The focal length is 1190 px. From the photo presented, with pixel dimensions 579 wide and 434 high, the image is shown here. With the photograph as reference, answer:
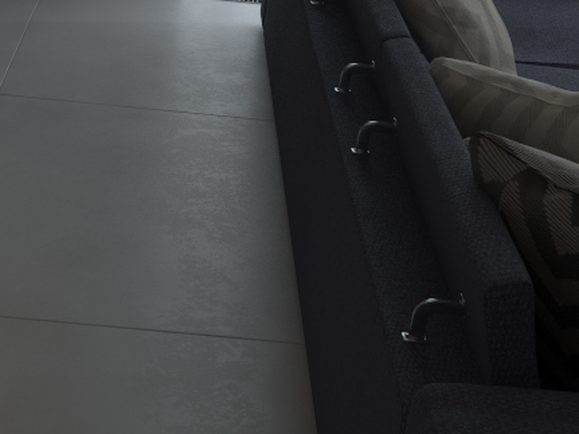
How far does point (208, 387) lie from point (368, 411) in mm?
592

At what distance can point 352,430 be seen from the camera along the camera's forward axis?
1.68m

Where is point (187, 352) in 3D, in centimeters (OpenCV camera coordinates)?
(-19, 24, 220)

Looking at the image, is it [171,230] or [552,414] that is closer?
[552,414]

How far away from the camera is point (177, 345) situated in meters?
2.22

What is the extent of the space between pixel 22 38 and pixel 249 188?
1108 mm

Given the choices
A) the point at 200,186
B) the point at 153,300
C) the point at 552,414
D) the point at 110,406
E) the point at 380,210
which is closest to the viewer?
the point at 552,414

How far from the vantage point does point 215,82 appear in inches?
134

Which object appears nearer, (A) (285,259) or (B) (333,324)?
(B) (333,324)

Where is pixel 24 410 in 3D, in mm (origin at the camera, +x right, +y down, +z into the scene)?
(-436, 315, 1991)

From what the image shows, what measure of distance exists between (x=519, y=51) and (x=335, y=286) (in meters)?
1.36

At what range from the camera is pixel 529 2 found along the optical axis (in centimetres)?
335

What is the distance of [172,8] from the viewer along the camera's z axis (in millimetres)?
3970

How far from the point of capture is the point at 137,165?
2855 millimetres

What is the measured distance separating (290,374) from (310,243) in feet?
0.78

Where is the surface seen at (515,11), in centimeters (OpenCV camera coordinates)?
(62, -56, 324)

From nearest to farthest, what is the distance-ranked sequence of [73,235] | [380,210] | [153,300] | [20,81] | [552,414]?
[552,414], [380,210], [153,300], [73,235], [20,81]

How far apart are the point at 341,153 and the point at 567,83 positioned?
102 cm

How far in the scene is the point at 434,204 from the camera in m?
1.62

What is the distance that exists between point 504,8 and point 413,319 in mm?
1940

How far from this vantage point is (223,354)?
2.22m

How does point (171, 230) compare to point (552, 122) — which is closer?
point (552, 122)

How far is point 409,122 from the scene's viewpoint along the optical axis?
178 cm
